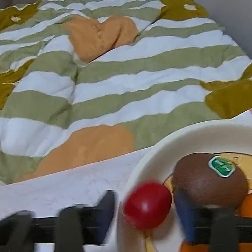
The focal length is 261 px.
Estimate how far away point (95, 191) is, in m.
0.222
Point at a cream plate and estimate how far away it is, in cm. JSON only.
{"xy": [220, 134], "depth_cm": 23.3}
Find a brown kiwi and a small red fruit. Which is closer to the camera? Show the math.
Brown kiwi: pixel (211, 185), depth ≈ 17.8 cm
Small red fruit: pixel (147, 205), depth ≈ 15.7 cm
Compare the depths: 15.7 < 17.8
Closer to the camera: small red fruit
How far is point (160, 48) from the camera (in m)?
0.681
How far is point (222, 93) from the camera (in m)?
0.481
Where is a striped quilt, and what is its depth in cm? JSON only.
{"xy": [63, 83], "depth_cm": 55.7}
